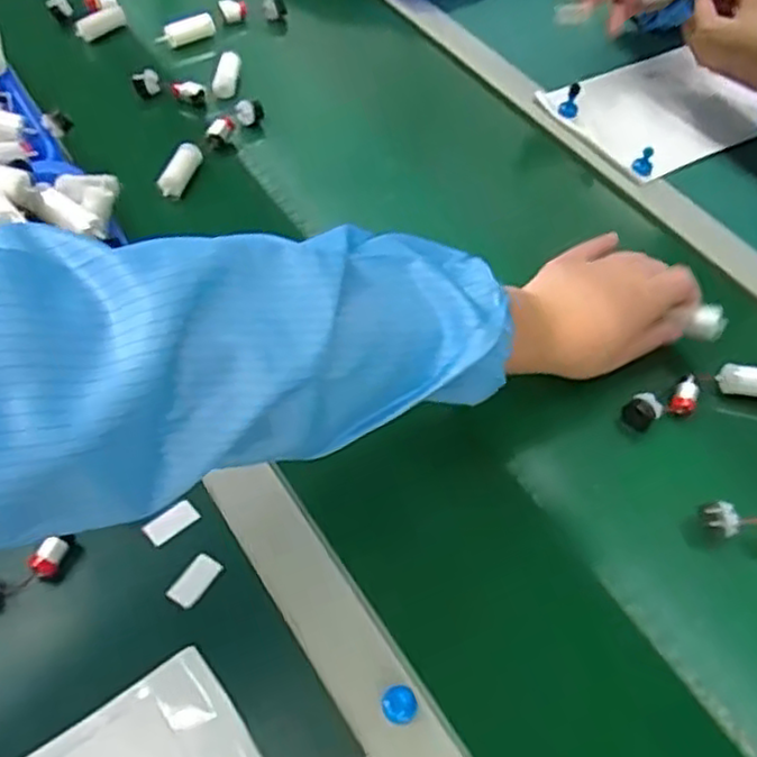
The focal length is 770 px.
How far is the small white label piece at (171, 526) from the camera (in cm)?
45.3
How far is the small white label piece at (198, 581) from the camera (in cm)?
43.2
